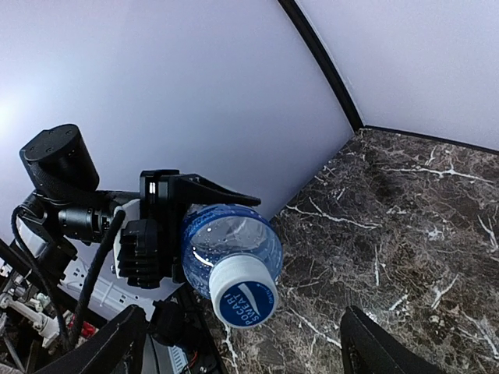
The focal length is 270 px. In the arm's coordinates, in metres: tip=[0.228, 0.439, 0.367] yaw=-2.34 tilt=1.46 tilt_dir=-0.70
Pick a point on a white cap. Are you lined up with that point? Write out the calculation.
White cap: at (243, 291)
Going straight down, the gripper lands: below the picture
Gap right in the picture ≈ -0.001 m
Gap up in the picture ≈ 0.017 m
Picture right, in the arm's axes = (cos(yaw), sin(yaw)) = (cos(-2.34), sin(-2.34)) = (-0.696, -0.718)
Picture up, in the arm's axes = (-sin(yaw), cos(yaw)) = (0.718, -0.696)
Move = gap right × picture right + gap up × picture up = -0.001 × (-0.696, -0.718) + 0.017 × (0.718, -0.696) = (0.013, -0.011) m
New position = tip + move = (0.228, 0.439) + (0.013, -0.011) = (0.241, 0.428) m
Distance to move = √(0.013² + (-0.011)²) = 0.017 m
Lined up (within 0.02 m)? 0.017 < 0.02, so yes
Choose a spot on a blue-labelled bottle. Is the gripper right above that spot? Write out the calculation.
Blue-labelled bottle: at (231, 245)
Going straight down, the gripper lands: below the picture
Gap right in the picture ≈ -0.014 m
Gap up in the picture ≈ 0.058 m
Picture right, in the arm's axes = (cos(yaw), sin(yaw)) = (cos(-2.34), sin(-2.34)) = (-0.696, -0.718)
Picture up, in the arm's axes = (-sin(yaw), cos(yaw)) = (0.718, -0.696)
Move = gap right × picture right + gap up × picture up = -0.014 × (-0.696, -0.718) + 0.058 × (0.718, -0.696) = (0.051, -0.030) m
New position = tip + move = (0.228, 0.439) + (0.051, -0.030) = (0.279, 0.409) m
Distance to move = √(0.051² + (-0.030)²) = 0.059 m
Lined up (within 0.02 m)? 0.059 ≥ 0.02, so no
